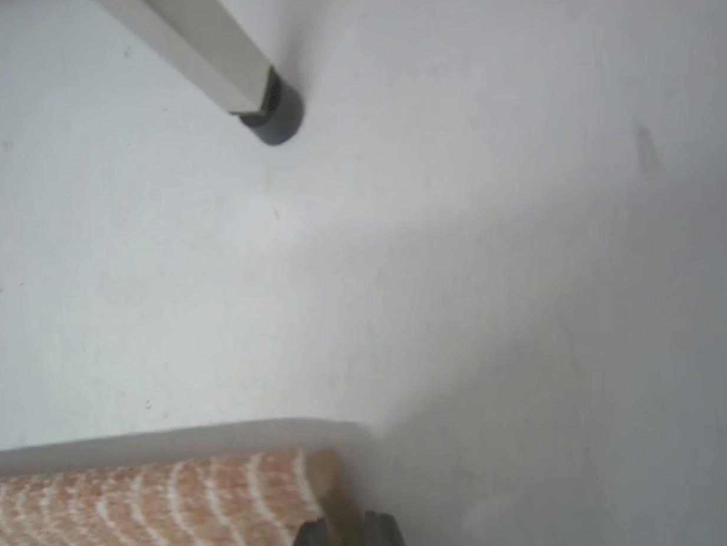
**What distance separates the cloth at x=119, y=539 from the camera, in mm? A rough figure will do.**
106 millimeters

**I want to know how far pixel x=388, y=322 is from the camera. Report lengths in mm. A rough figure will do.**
102 millimeters

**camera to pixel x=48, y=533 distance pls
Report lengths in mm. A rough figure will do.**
114 millimeters

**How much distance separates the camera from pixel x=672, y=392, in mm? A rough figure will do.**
86 millimeters

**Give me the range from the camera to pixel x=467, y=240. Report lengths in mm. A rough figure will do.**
99 millimeters

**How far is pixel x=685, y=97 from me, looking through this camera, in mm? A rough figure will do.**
90 millimeters

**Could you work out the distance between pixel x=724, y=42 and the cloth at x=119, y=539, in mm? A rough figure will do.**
184 millimeters

